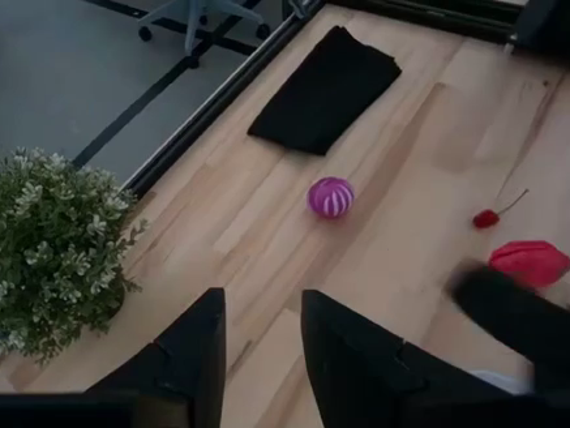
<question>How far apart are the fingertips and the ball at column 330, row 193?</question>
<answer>roughly 404 mm</answer>
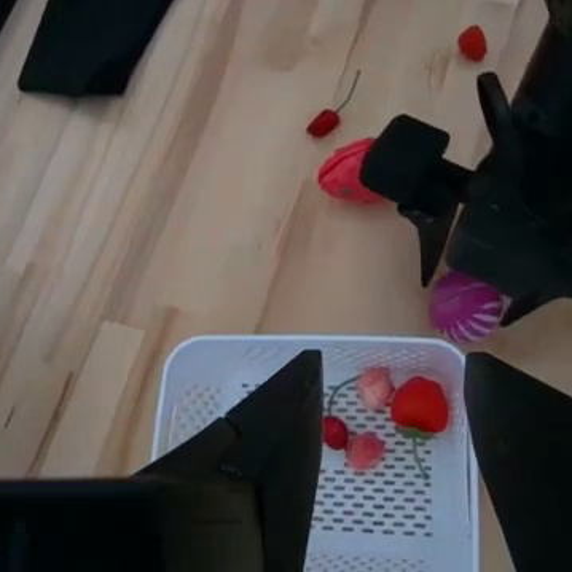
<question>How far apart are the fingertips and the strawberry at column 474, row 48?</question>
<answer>roughly 422 mm</answer>
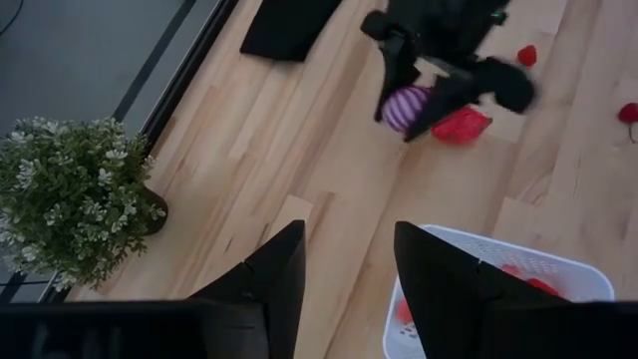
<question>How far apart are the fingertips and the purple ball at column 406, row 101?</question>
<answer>roughly 259 mm</answer>
